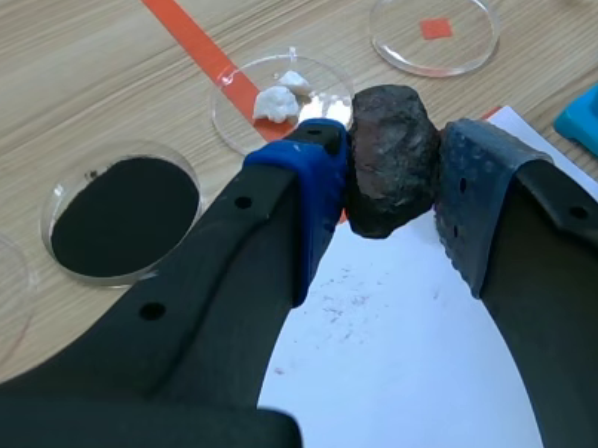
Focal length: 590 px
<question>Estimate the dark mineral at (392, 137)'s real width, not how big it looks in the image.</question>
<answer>~2 cm.</answer>
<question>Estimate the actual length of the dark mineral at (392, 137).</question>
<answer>~4 cm.</answer>
